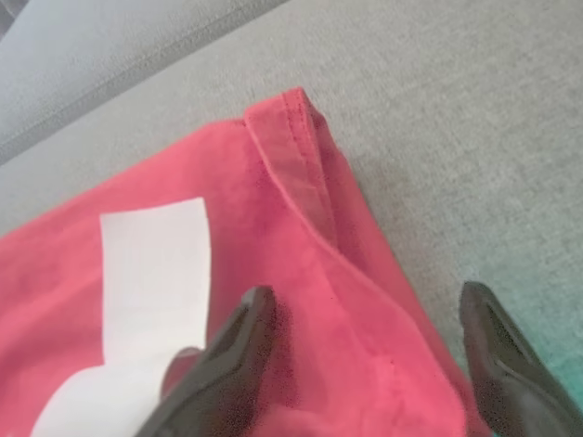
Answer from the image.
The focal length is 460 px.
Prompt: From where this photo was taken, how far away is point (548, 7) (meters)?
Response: About 0.161 m from the camera.

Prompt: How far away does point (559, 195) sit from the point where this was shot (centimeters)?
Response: Its depth is about 10.8 cm.

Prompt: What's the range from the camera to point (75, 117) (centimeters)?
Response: It's roughly 52.6 cm from the lens.

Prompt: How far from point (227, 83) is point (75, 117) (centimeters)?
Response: About 34.6 cm apart.

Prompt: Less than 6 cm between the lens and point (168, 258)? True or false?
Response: False.

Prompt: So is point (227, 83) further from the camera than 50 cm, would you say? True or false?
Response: False.

